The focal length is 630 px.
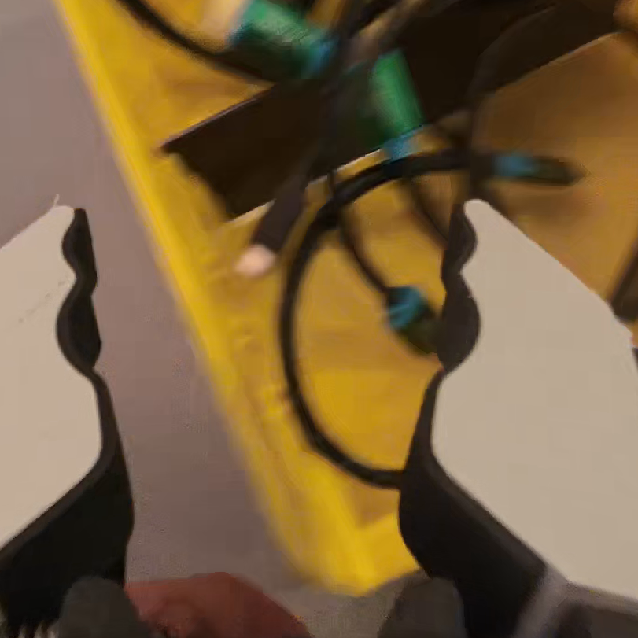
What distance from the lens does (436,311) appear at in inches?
9.42

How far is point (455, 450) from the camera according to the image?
76mm

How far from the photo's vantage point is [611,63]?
0.274 metres

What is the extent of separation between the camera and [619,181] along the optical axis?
0.263 metres

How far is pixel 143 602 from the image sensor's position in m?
0.247

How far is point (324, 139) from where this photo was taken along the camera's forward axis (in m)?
0.204

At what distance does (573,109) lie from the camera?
27.3 centimetres

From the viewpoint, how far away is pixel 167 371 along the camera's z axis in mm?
274
